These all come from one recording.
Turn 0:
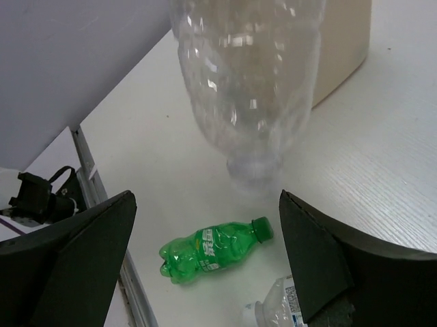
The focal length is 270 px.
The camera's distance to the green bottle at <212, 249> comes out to 0.337 m.
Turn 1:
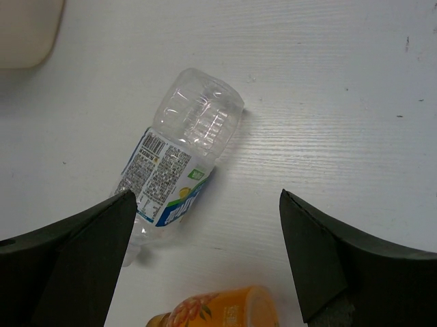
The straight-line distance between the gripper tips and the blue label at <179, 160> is 0.082 m.
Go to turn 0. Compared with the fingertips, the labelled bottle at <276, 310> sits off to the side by 0.067 m to the right.
